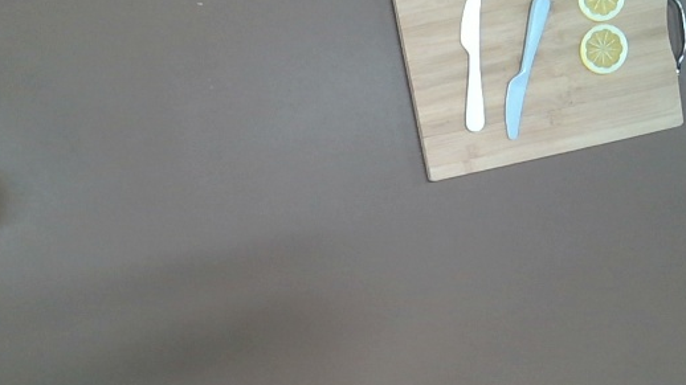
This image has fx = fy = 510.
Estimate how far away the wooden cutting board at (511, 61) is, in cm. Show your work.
Actual size ~ 33.2 cm
Edge pixels: (411, 83), (666, 29)
Size in pixels = sqrt((666 - 411)**2 + (83 - 29)**2) = 261 px
Depth = focal length * actual size / size in pixels = 510 * 33.2 / 261 = 64.9 cm
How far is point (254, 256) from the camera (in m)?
0.66
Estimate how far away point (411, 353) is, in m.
0.68
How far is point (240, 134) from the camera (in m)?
0.64
